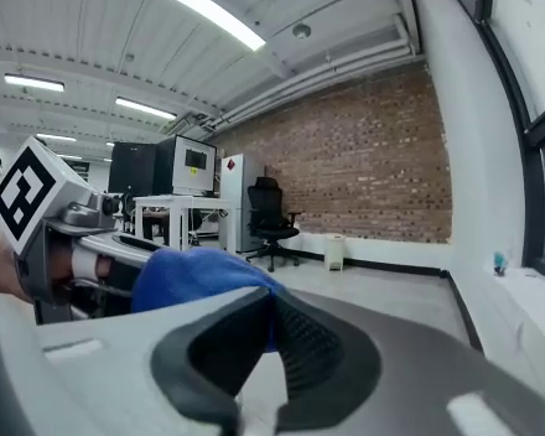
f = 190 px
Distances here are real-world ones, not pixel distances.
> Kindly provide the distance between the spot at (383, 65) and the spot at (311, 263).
272 centimeters.
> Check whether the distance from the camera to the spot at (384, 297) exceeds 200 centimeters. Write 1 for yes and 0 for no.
0
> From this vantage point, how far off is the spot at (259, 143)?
325 centimeters.
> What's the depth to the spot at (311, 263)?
240 centimeters.
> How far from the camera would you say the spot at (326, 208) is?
248 centimeters.
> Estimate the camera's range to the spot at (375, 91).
189 centimeters.
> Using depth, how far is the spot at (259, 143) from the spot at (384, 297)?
302 centimeters.
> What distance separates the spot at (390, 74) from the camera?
173 centimeters.
